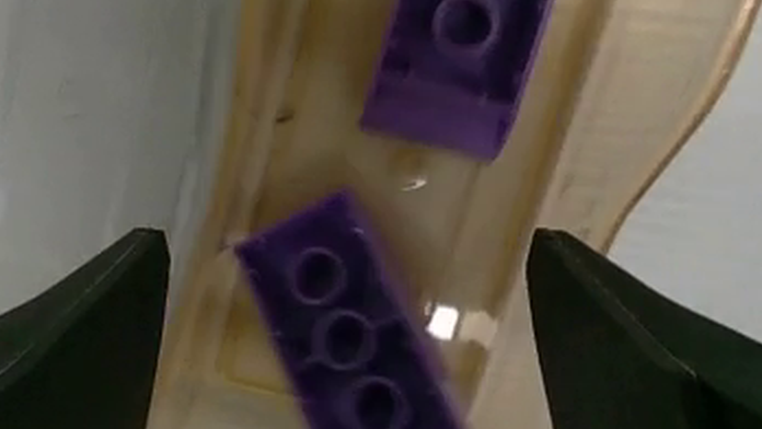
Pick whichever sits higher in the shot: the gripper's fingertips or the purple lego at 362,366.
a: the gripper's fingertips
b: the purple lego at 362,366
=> a
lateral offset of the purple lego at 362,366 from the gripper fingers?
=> 0.3 centimetres right
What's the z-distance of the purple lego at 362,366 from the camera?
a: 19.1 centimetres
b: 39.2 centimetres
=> a
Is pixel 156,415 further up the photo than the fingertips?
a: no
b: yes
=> a
